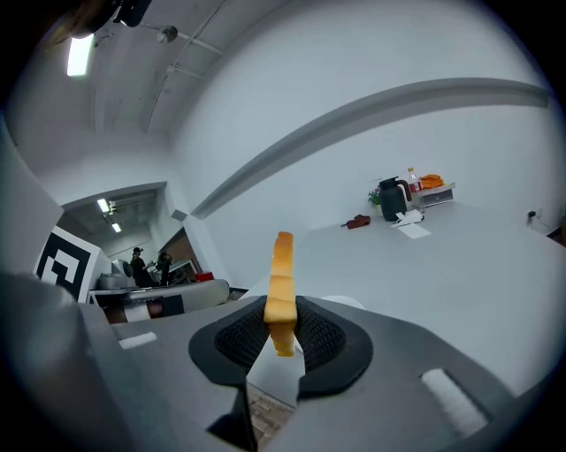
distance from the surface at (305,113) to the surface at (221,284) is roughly 39.7 inches
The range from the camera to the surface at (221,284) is 5.3 inches.
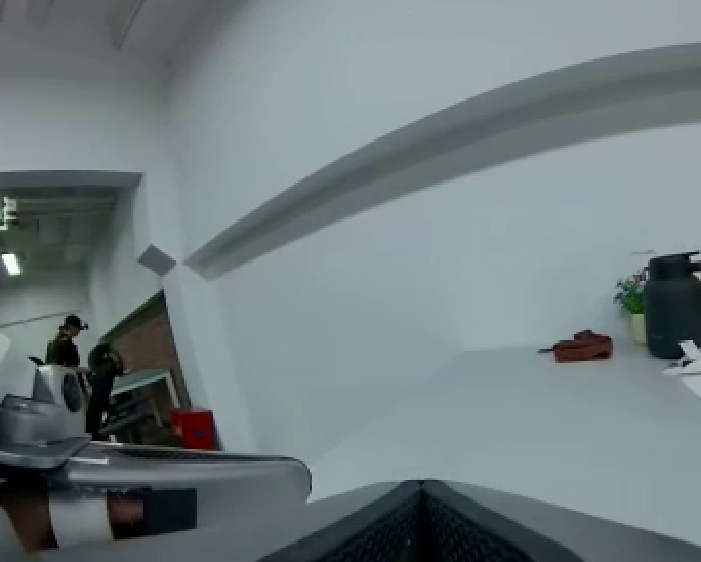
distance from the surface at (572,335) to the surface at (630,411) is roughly 18.5 inches
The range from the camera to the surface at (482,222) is 34.5 inches.
